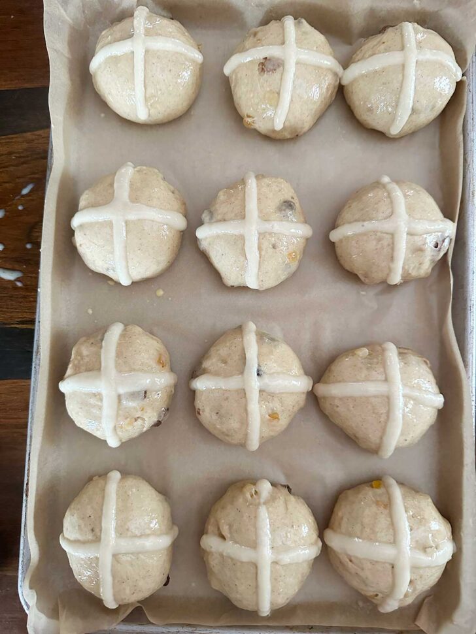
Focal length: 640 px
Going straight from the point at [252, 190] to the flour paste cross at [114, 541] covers 267 mm.
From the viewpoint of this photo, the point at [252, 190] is 466 mm away.
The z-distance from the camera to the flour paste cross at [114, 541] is 441 mm.
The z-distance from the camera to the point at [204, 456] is 477 mm.
